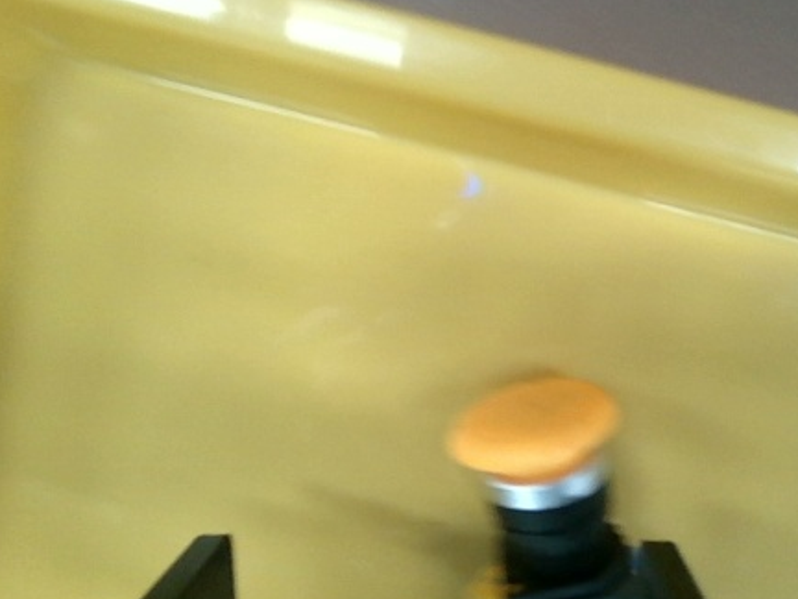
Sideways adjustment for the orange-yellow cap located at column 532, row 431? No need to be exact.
0.02m to the right
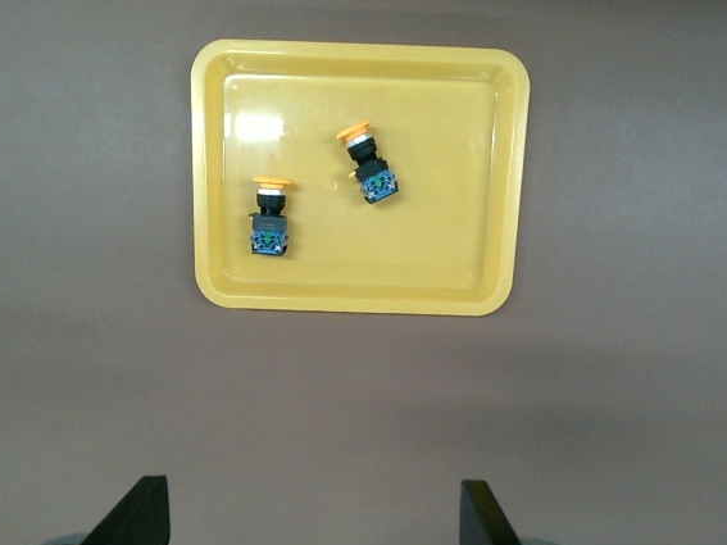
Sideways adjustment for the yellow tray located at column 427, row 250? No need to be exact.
0.10m to the right
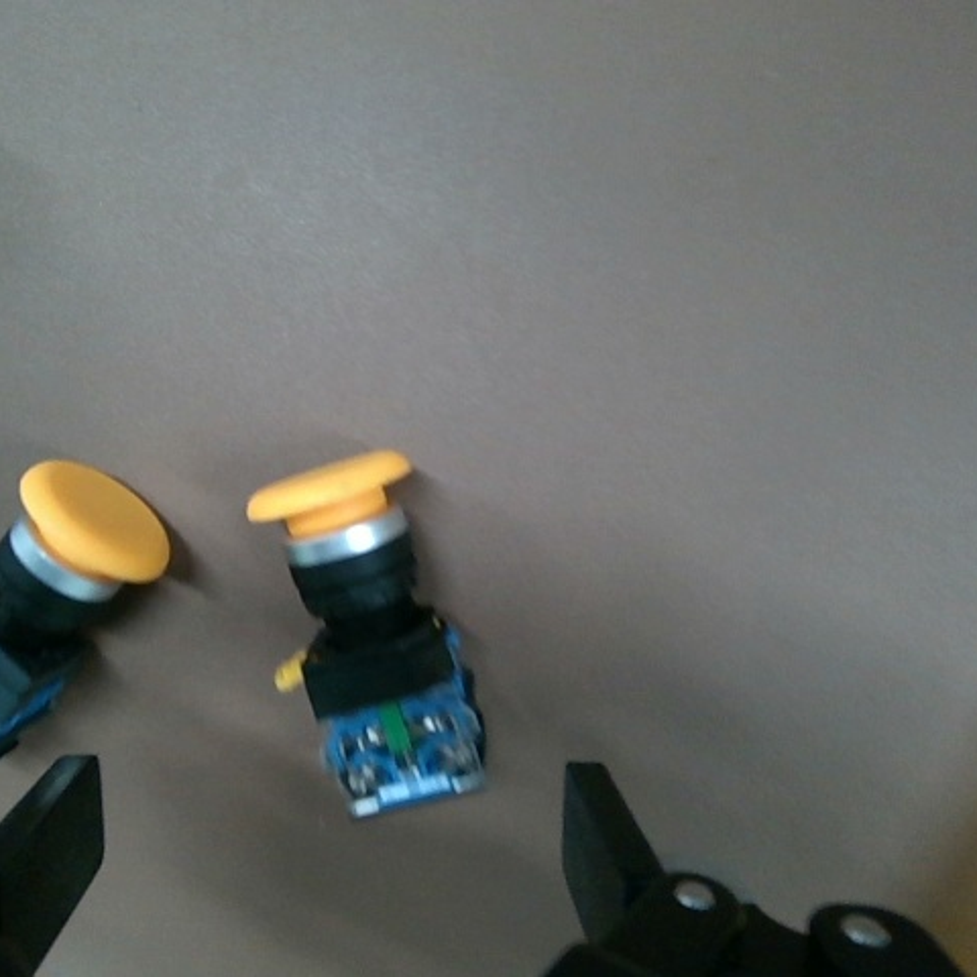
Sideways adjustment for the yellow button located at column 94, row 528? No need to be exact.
0.06m to the left
